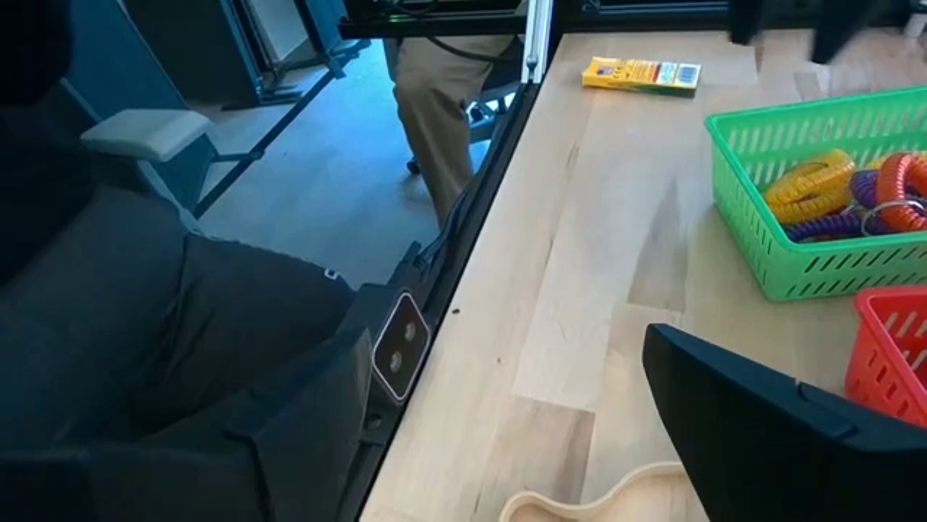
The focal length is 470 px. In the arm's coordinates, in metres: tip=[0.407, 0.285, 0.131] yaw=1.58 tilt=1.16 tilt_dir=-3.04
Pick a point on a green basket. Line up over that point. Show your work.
Green basket: at (768, 138)
Spot straight below the gripper: (561, 519)
Gap right in the image ≈ 0.155 m
Gap up in the image ≈ 0.189 m
Image right, in the arm's axes = (cos(yaw), sin(yaw)) = (cos(1.58), sin(1.58)) = (-0.009, 1.000)
Image up, in the arm's axes = (-sin(yaw), cos(yaw)) = (-1.000, -0.009)
Move = gap right · image right + gap up · image up = 0.155 · (-0.009, 1.000) + 0.189 · (-1.000, -0.009) = (-0.190, 0.153) m
Target = tip + move = (0.407, 0.285) + (-0.190, 0.153) = (0.217, 0.438) m
Distance to move = √((-0.190)² + 0.153²) = 0.244 m
Already lined up (within 0.02 m)? 0.244 ≥ 0.02, so no
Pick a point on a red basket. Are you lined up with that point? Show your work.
Red basket: at (887, 371)
Spot straight below the gripper: (561, 519)
Gap right in the image ≈ 0.130 m
Gap up in the image ≈ 0.030 m
Image right, in the arm's axes = (cos(yaw), sin(yaw)) = (cos(1.58), sin(1.58)) = (-0.009, 1.000)
Image up, in the arm's axes = (-sin(yaw), cos(yaw)) = (-1.000, -0.009)
Move = gap right · image right + gap up · image up = 0.130 · (-0.009, 1.000) + 0.030 · (-1.000, -0.009) = (-0.031, 0.130) m
Target = tip + move = (0.407, 0.285) + (-0.031, 0.130) = (0.376, 0.415) m
Distance to move = √((-0.031)² + 0.130²) = 0.134 m
Lined up (within 0.02 m)? 0.134 ≥ 0.02, so no
